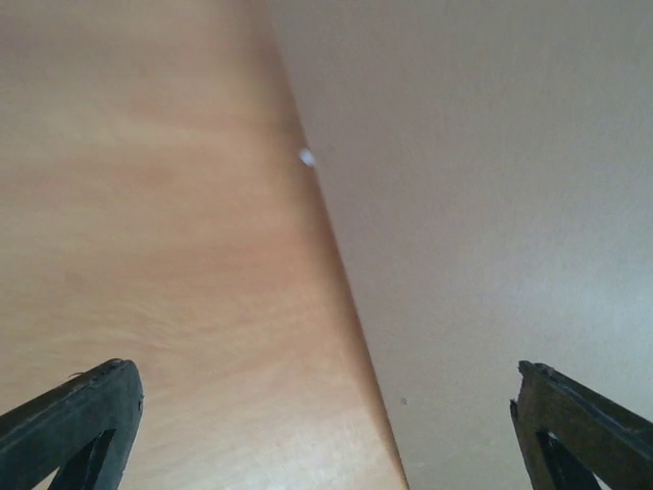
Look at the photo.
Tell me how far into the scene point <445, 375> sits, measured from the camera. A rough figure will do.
29 centimetres

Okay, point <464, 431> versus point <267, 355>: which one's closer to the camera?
point <267, 355>

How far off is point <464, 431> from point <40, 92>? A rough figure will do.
34 centimetres

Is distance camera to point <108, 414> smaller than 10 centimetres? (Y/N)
Y

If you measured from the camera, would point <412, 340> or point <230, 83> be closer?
point <230, 83>

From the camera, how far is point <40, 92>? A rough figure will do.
19 centimetres

